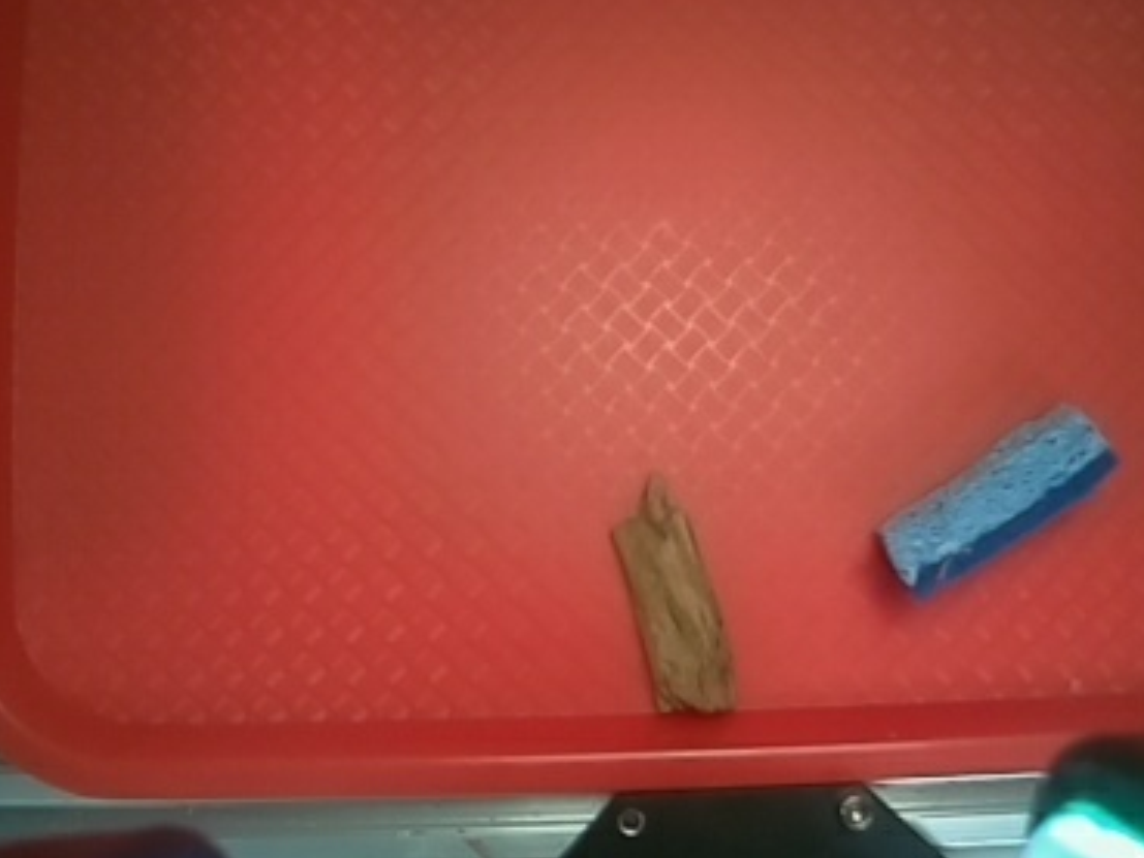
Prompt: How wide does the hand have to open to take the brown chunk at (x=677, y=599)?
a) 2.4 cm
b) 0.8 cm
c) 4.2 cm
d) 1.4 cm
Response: a)

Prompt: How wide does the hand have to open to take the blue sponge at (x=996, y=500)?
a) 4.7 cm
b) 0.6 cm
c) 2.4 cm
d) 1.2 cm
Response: c)

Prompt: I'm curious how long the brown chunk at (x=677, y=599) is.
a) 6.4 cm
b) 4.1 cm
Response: a)

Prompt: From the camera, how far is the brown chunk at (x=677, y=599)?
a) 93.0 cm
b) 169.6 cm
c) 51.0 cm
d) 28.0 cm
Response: d)

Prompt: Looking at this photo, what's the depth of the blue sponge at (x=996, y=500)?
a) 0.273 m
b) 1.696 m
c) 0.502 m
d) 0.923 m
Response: a)

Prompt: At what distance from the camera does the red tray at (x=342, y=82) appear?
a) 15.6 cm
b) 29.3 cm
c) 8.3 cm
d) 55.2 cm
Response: b)

